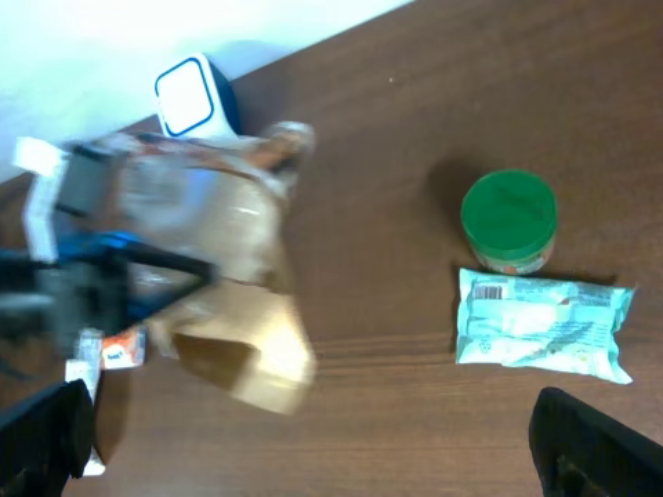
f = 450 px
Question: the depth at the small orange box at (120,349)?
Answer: Roughly 530 millimetres.

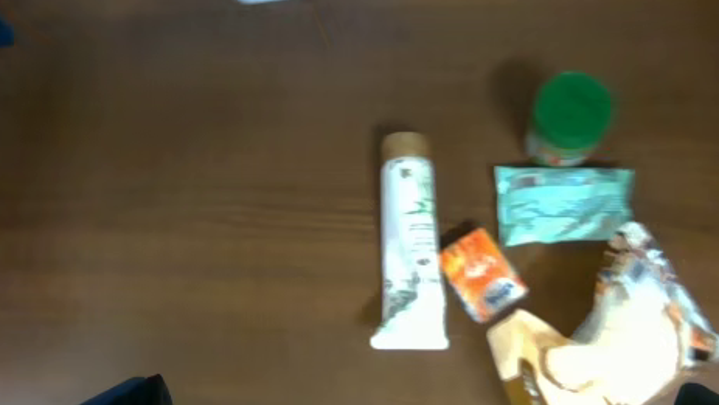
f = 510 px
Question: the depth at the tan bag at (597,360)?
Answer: Roughly 384 millimetres.

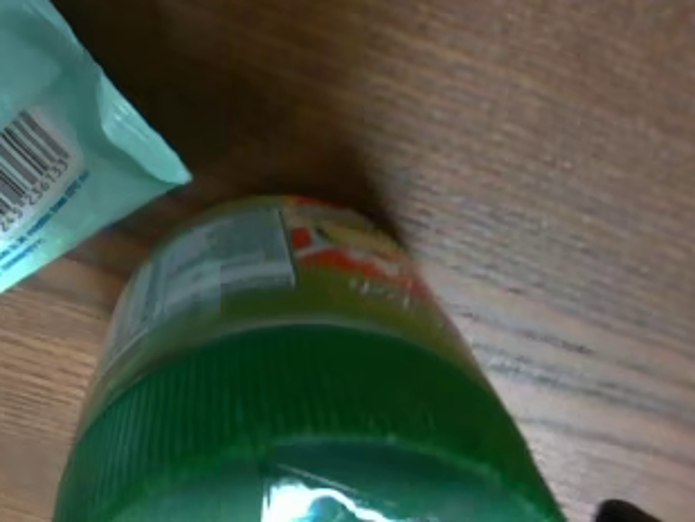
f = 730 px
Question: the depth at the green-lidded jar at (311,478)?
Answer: Roughly 74 millimetres.

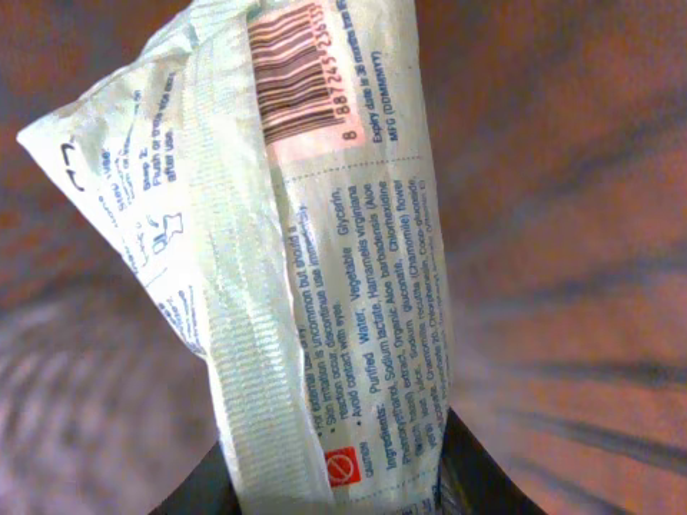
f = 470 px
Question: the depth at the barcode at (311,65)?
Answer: Roughly 79 millimetres.

